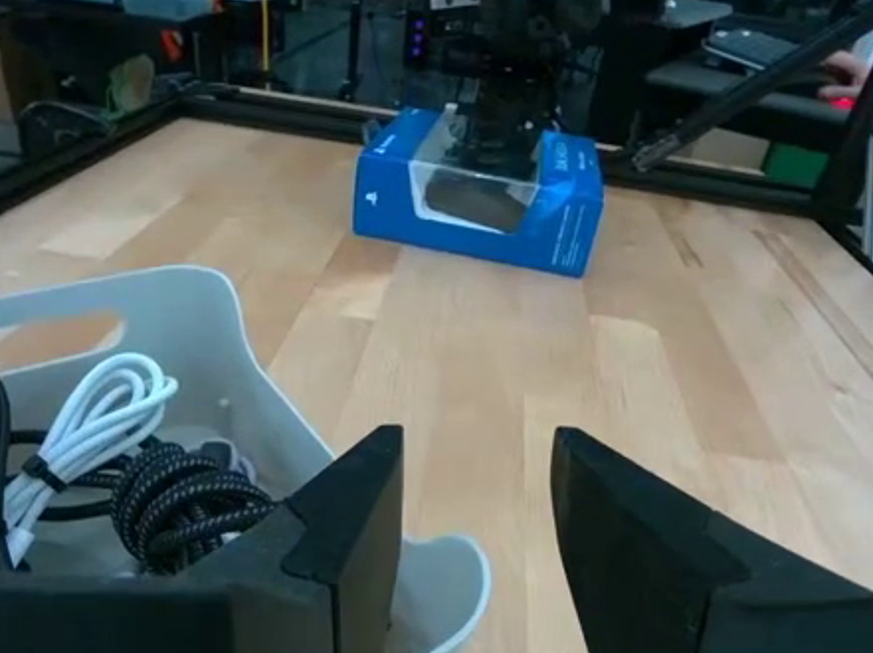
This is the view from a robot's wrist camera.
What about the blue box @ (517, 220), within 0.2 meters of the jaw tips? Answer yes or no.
no
